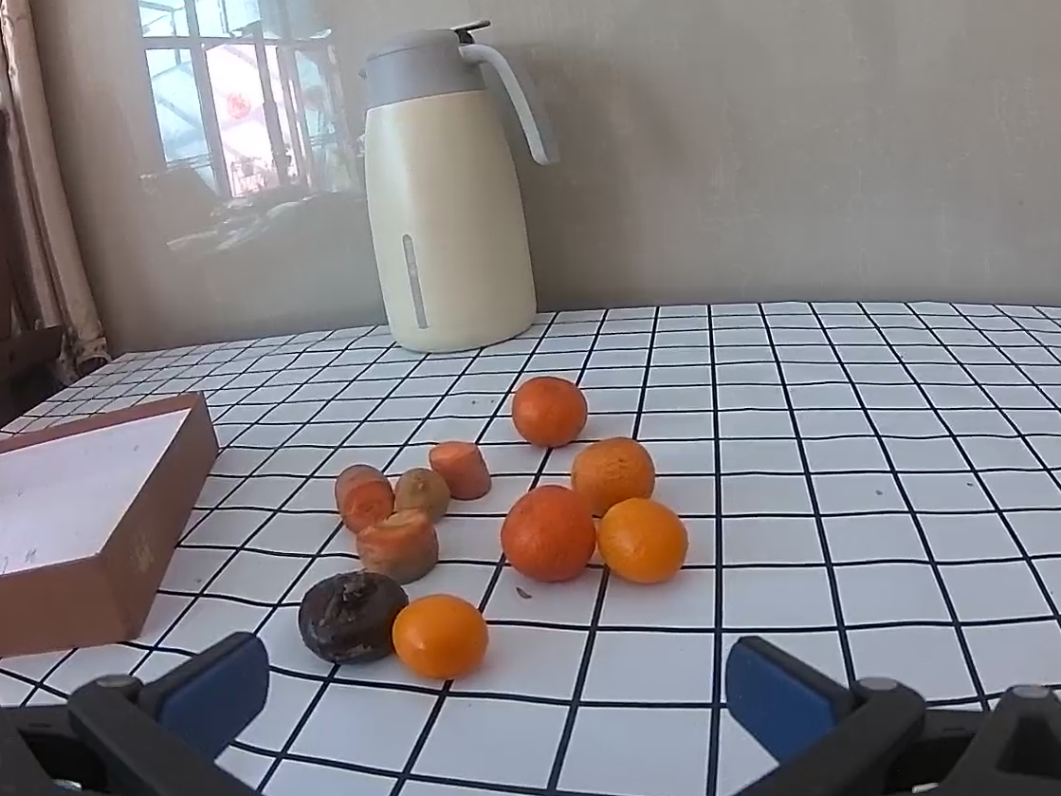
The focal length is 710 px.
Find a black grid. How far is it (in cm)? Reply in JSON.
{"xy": [961, 503], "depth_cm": 28.8}
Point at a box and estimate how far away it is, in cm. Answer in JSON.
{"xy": [34, 542], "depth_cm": 38.4}
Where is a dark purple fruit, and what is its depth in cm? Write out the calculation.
Location: (345, 615)
Endpoints: (353, 572), (353, 663)
Apparent size = 663 - 572 = 91 px
True size ≈ 3.5 cm
Distance from the camera = focal length × true size / apparent size = 710 × 3.5 / 91 = 27.3 cm
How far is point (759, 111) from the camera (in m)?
0.55
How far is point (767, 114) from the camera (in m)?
0.55
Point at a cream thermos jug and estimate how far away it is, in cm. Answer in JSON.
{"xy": [440, 177], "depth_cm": 52.6}
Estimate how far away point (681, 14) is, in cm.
52.4
